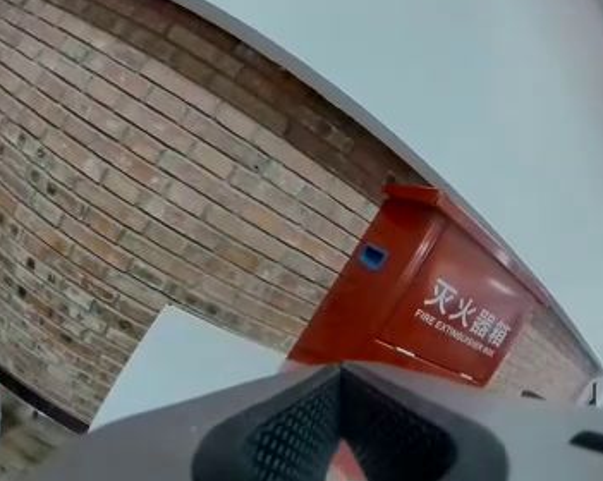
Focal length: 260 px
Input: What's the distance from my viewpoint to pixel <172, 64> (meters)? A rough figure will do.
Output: 0.58 meters
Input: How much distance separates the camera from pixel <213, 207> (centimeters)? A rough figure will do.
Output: 67 centimeters
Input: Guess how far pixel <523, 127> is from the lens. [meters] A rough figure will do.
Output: 0.63 meters
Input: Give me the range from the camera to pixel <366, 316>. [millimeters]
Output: 349 millimeters
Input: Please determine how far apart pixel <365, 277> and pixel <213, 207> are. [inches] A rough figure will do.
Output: 18 inches
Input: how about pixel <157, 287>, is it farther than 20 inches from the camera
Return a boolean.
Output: True
